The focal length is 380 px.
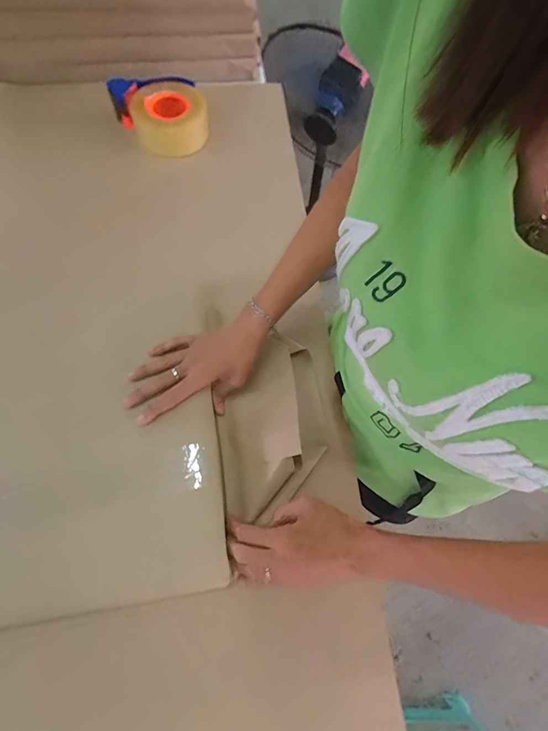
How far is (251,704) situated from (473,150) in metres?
0.503

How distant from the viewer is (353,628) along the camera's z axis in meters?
0.414

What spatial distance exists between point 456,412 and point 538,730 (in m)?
1.376

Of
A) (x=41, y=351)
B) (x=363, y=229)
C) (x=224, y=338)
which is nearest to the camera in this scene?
(x=363, y=229)

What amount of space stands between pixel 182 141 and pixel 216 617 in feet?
2.308

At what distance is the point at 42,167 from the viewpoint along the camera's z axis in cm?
90.3

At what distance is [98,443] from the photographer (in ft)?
2.559

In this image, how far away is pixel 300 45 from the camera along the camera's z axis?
2.798ft

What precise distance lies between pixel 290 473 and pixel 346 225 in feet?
0.951

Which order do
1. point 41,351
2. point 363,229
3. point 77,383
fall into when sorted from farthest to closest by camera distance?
point 77,383 → point 41,351 → point 363,229

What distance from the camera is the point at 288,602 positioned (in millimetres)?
448

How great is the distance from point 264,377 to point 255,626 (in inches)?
11.32

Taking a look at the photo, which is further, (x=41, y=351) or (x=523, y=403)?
(x=41, y=351)

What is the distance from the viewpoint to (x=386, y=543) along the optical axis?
377mm

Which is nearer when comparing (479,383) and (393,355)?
(479,383)

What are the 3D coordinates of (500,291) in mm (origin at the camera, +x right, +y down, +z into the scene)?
(116, -38, 196)

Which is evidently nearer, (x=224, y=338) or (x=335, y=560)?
(x=335, y=560)

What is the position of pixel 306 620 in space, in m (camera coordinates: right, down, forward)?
(0.036, 0.287, 0.432)

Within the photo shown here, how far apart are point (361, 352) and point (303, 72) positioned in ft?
2.879

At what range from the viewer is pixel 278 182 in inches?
29.84

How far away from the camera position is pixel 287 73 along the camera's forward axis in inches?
34.20

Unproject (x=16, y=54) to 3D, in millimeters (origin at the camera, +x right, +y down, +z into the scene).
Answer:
(-449, -541, 668)

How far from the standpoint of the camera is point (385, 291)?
255 mm
